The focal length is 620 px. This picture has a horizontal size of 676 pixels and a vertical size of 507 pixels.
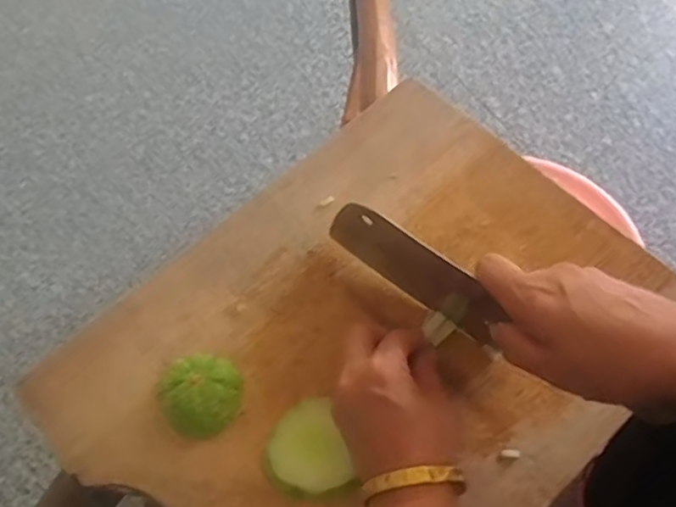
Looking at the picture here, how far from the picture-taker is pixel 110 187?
0.975m

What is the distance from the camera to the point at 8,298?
89.6 centimetres

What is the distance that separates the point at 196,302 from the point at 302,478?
0.148 m

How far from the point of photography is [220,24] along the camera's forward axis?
113.3 centimetres

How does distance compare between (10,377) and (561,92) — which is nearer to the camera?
(10,377)

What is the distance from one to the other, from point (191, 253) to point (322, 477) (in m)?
0.192

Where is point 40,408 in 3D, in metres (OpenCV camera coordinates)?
(-0.200, 0.104, 0.414)

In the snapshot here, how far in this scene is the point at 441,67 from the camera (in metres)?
1.070

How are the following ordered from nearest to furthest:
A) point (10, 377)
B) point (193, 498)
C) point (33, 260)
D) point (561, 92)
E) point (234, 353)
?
point (193, 498), point (234, 353), point (10, 377), point (33, 260), point (561, 92)

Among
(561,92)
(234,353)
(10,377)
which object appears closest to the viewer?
(234,353)

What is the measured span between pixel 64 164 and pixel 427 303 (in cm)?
78.4

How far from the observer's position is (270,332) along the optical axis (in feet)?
1.443

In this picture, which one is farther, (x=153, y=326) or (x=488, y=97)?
(x=488, y=97)

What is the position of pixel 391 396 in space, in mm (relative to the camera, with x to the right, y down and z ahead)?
(29, 79, 345)

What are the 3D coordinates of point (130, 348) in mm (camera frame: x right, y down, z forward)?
(-145, 67, 432)

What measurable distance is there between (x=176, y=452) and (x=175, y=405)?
3.1 cm

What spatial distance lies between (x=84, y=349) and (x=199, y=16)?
2.885 feet

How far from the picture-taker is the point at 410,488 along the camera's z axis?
1.083 feet

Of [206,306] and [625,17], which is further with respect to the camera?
[625,17]

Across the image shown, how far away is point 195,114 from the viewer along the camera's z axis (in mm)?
1033

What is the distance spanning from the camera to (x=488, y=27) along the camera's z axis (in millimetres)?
1095

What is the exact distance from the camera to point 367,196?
0.491 m

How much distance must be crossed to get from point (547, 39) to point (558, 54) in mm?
38
